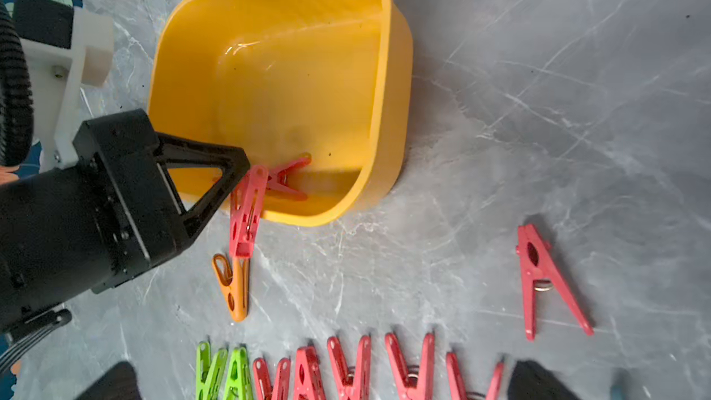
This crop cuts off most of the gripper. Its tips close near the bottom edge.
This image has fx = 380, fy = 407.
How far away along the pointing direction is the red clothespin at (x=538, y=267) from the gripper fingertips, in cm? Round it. 10
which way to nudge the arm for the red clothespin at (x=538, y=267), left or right right
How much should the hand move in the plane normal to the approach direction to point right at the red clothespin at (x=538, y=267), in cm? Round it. right: 12, down: 5
